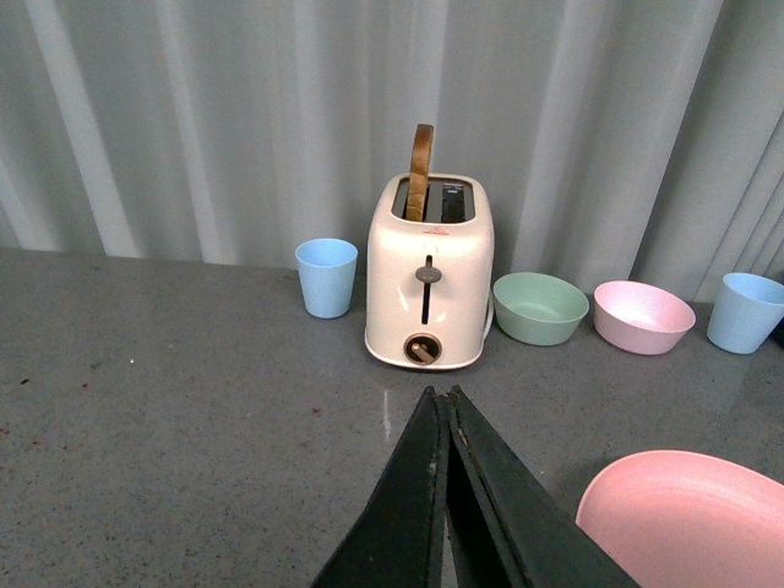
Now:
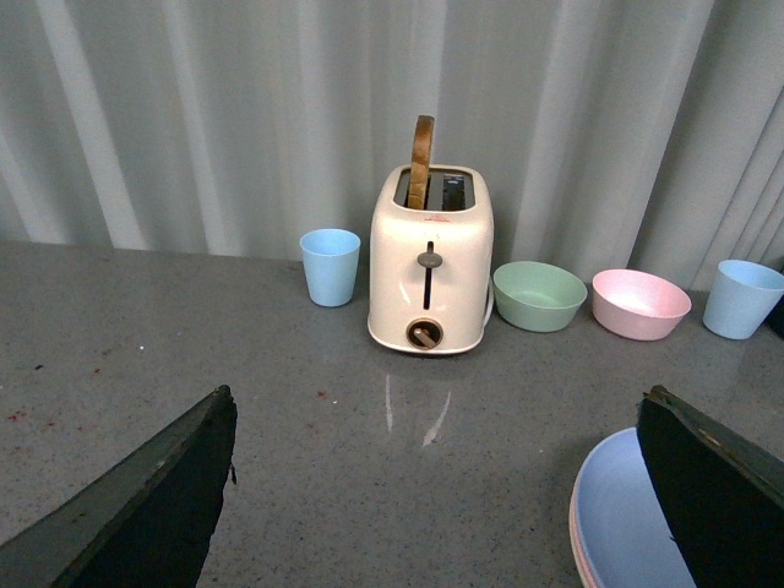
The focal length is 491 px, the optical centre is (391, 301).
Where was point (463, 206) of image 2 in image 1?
[463, 217]
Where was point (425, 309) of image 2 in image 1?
[423, 324]
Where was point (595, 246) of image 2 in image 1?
[597, 257]
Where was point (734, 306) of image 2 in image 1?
[739, 320]
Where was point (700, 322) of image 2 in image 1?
[703, 336]
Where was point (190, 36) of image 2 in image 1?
[184, 40]
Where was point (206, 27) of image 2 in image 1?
[200, 32]
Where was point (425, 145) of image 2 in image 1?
[424, 154]
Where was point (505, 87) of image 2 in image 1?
[506, 95]
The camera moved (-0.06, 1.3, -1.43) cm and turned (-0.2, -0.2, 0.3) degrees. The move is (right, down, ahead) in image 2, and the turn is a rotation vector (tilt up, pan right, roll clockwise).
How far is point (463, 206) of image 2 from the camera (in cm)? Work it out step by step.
Same point in image 1: (463, 217)
Lens distortion: small
Corrected for the turn = (463, 217) rotated by (0.2, 0.2, -0.3) degrees = (464, 215)
Parallax in y = 215 − 206 = 9 px, too small to triangulate
Depth by eye ≈ 53.0 cm
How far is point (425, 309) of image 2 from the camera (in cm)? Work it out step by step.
Same point in image 1: (423, 324)
Lens distortion: small
Corrected for the turn = (423, 324) rotated by (0.2, 0.2, -0.3) degrees = (425, 322)
Parallax in y = 322 − 309 = 13 px
Pixels from centre = 322 − 301 = 21 px
Depth = (focal length × move down − pixels from centre × move ahead) / parallax = (491 × 1.3 − 21 × (-1.43)) / 13 = (638.3 − (-30.03)) / 13 = 668.33 / 13 = 51.4 cm
